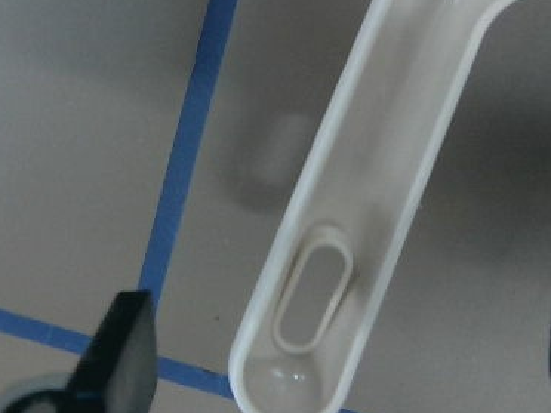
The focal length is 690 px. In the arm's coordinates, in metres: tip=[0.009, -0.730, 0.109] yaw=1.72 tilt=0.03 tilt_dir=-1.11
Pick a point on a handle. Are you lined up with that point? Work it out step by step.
Handle: pixel (298, 320)
Where the gripper would land: (351, 259)
Offset right in the image ≈ -0.020 m
Offset up in the image ≈ -0.057 m
Image right, in the arm's axes = (cos(yaw), sin(yaw)) = (cos(1.72), sin(1.72)) = (-0.149, 0.989)
Image up, in the arm's axes = (-sin(yaw), cos(yaw)) = (-0.989, -0.149)
Move = offset right × image right + offset up × image up = -0.020 × (-0.149, 0.989) + (-0.057) × (-0.989, -0.149) = (0.059, -0.011) m
Target = tip + move = (0.009, -0.730) + (0.059, -0.011) = (0.068, -0.741) m
Length of the move = √(0.059² + (-0.011)²) = 0.060 m
Lined up (within 0.02 m)? 0.060 ≥ 0.02, so no
